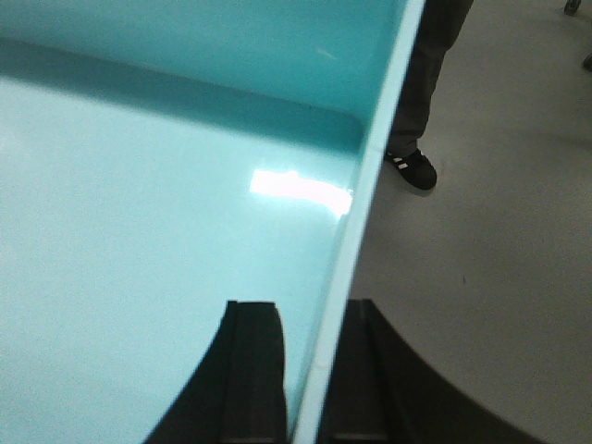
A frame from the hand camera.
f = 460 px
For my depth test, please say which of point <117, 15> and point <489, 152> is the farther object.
Between point <117, 15> and point <489, 152>, the greater distance from the camera belongs to point <489, 152>.
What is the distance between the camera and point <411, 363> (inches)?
The estimated depth of point <411, 363> from the camera is 3.3 inches.
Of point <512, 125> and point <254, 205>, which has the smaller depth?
Measured from the camera, the closer of point <512, 125> and point <254, 205> is point <254, 205>.
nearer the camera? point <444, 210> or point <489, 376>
When point <444, 210> and point <489, 376> are compared by distance to the camera, the closer is point <489, 376>.
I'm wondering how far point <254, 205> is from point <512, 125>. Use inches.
A straight line from point <512, 125> to point <254, 205> would be 59.6 inches long.
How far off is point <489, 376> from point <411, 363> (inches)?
A straight line from point <411, 363> to point <489, 376> would be 49.3 inches long.
